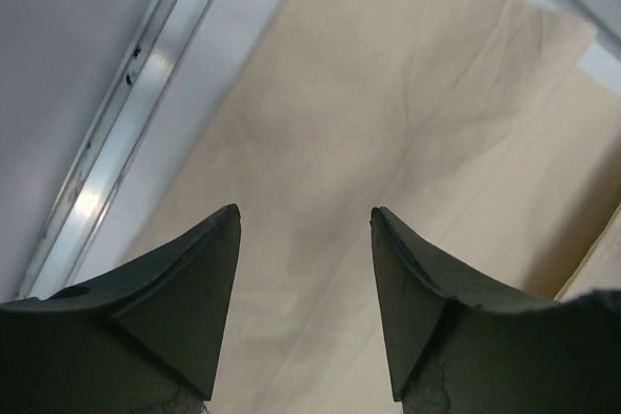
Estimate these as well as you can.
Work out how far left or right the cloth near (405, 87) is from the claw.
Right 62 millimetres

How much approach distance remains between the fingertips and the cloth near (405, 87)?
144 millimetres

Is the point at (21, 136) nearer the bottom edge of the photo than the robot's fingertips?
No

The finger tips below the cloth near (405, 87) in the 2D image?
Yes

